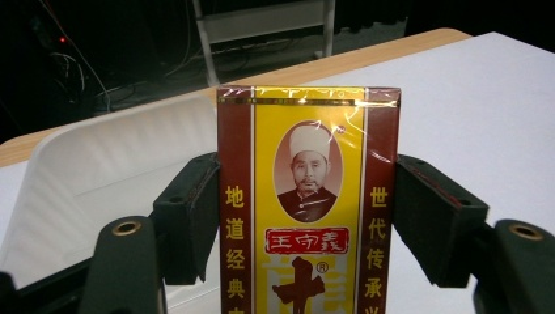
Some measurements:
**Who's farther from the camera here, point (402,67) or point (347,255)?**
point (402,67)

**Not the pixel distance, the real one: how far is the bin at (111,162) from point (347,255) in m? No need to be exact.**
roughly 0.21 metres

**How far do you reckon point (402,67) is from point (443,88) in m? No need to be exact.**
roughly 0.07 metres

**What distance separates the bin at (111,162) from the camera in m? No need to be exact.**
roughly 0.23 metres

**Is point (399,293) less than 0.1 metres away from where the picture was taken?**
no

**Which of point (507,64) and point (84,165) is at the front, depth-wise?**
point (84,165)

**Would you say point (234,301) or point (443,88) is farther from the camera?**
point (443,88)

